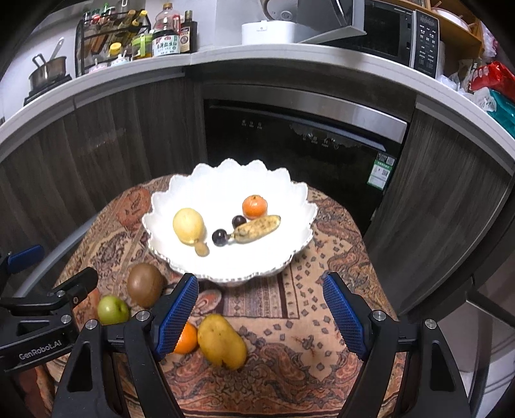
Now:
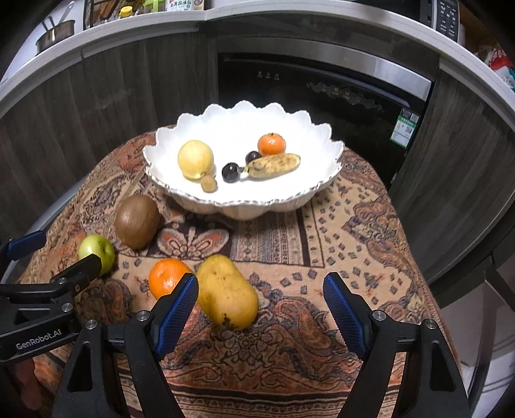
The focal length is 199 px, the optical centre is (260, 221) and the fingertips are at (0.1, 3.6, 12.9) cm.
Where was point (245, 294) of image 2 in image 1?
[236, 345]
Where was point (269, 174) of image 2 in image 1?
[252, 238]
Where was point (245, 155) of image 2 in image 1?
[232, 219]
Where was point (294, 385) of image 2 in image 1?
[277, 407]
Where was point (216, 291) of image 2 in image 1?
[215, 344]
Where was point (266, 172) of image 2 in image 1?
[250, 237]
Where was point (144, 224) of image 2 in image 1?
[152, 290]
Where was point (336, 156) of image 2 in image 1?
[310, 220]
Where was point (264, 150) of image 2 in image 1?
[248, 213]
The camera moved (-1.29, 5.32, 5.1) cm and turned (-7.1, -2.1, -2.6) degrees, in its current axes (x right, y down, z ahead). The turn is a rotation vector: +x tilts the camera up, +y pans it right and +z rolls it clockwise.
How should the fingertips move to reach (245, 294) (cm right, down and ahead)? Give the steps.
Same point in image 1: (236, 345)
Lens distortion: too large to triangulate
Estimated depth ≈ 15.3 cm
Right of the camera ≈ -1.2 cm
Down from the camera ≈ 6.0 cm
From the fingertips = (right, down, depth) - fingertips = (-1.2, 6.0, 15.3) - (0.1, 3.6, 12.9) = (-1.3, 2.4, 2.4) cm
Between the fingers? no
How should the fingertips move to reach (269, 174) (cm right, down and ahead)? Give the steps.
Same point in image 1: (252, 238)
Lens distortion: small
With the camera's turn undone = (252, 238) rotated by (7.1, 2.1, 2.6) degrees = (259, 213)
Parallax in y = 213 - 174 = 39 px
Pixels from centre = 213 - 221 = -8 px
Depth = (focal length * move down - pixels from centre * move ahead) / parallax = (199 * 5.32 - (-8) * 5.1) / 39 = (1058.68 - (-40.8)) / 39 = 1099.48 / 39 = 28.2 cm
Right of the camera = (x - centre x) * depth / focal length = (269 - 260) * 28.2 / 199 = 1.3 cm
Down from the camera = (y - centre y) * depth / focal length = (174 - 221) * 28.2 / 199 = -6.7 cm
From the fingertips = (right, down, depth) - fingertips = (1.3, -6.7, 28.2) - (0.1, 3.6, 12.9) = (1.2, -10.3, 15.3) cm
Between the fingers? no
